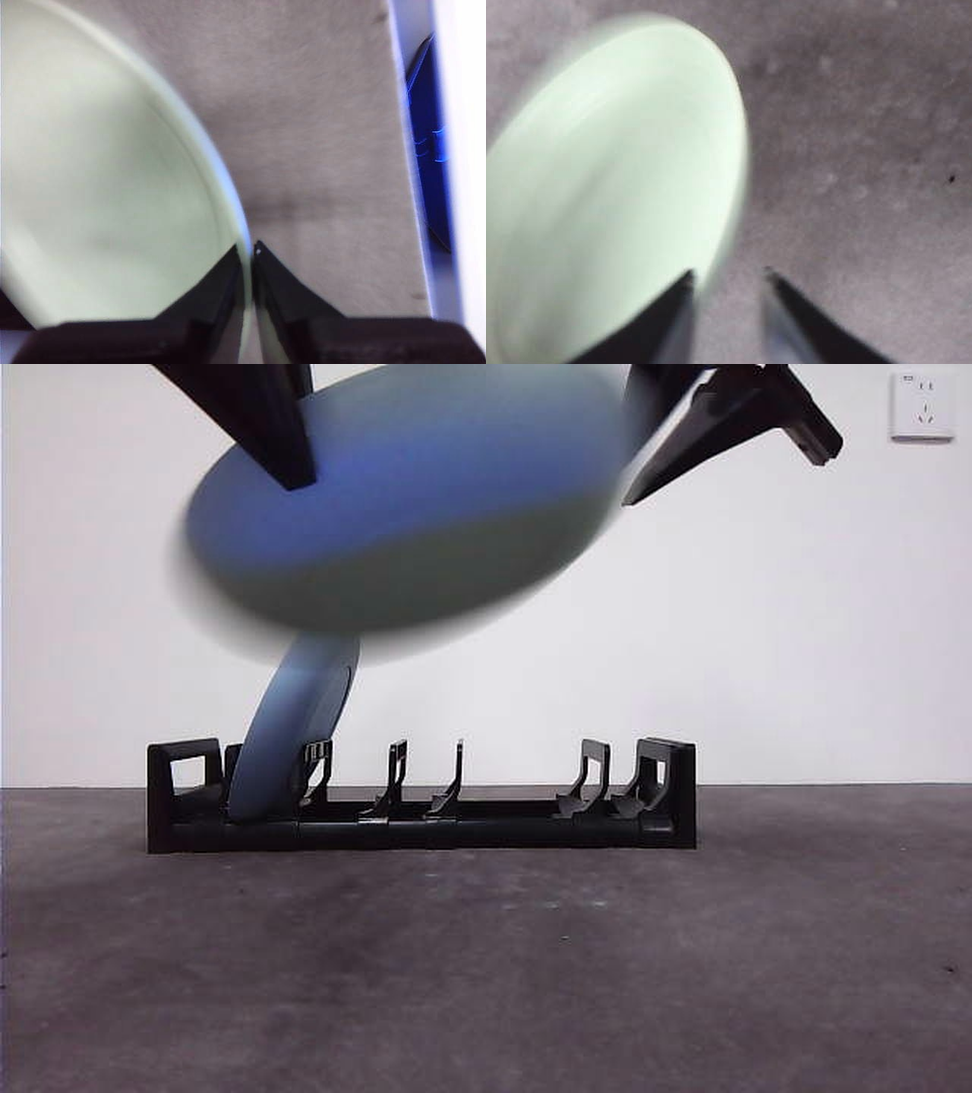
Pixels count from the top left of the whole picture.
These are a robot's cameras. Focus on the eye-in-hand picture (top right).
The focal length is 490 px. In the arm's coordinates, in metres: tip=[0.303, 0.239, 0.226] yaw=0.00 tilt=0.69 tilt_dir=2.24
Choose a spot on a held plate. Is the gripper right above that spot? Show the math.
Held plate: at (609, 200)
Where the gripper would land: (878, 271)
Error right in the image ≈ -0.115 m
Error up in the image ≈ 0.036 m
Image right, in the arm's axes = (cos(yaw), sin(yaw)) = (cos(0.00), sin(0.00)) = (1.000, 0.000)
Image up, in the arm's axes = (-sin(yaw), cos(yaw)) = (0.000, 1.000)
Move = error right × image right + error up × image up = -0.115 × (1.000, 0.000) + 0.036 × (0.000, 1.000) = (-0.115, 0.036) m
Target = tip + move = (0.303, 0.239) + (-0.115, 0.036) = (0.188, 0.275) m
Length of the move = √((-0.115)² + 0.036²) = 0.121 m
Lined up (within 0.02 m)? 0.121 ≥ 0.02, so no
